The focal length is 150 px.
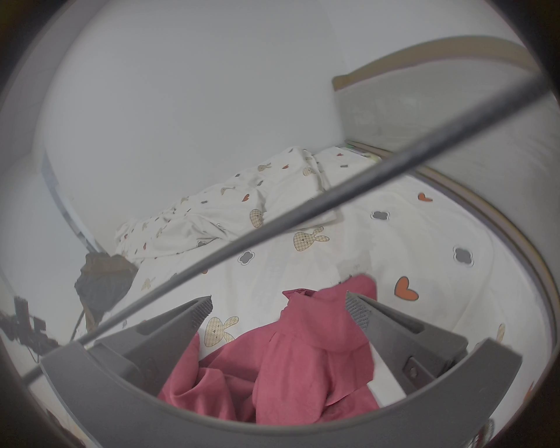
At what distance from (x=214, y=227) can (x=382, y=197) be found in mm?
503

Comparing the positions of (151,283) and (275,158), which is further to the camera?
(275,158)

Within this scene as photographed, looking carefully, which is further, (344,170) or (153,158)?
(153,158)

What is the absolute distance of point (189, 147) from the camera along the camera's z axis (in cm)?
80.4

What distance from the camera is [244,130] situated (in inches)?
31.07

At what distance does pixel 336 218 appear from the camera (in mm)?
357

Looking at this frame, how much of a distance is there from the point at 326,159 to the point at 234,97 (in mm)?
634

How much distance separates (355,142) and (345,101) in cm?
23.0

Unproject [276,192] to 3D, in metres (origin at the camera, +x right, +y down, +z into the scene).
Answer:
(-0.009, -0.099, 0.458)

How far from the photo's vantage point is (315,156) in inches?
32.27

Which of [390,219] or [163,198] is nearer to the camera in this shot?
[390,219]

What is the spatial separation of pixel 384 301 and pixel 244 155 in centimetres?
94.8

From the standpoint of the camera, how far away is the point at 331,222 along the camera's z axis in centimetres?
35.6

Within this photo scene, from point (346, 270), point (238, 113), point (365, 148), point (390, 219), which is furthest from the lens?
point (238, 113)

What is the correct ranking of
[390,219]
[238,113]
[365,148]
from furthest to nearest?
1. [238,113]
2. [365,148]
3. [390,219]

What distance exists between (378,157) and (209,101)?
943 mm

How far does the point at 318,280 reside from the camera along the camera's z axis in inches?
10.00

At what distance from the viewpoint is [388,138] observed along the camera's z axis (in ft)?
1.476

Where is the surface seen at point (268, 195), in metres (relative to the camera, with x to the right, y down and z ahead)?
(-0.034, -0.090, 0.468)

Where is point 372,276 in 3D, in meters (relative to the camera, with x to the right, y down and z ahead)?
(0.153, 0.086, 0.218)

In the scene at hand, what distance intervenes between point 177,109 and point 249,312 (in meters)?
1.103

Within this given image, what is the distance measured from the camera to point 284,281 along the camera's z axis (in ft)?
0.910

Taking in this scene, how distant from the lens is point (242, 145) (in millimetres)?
835
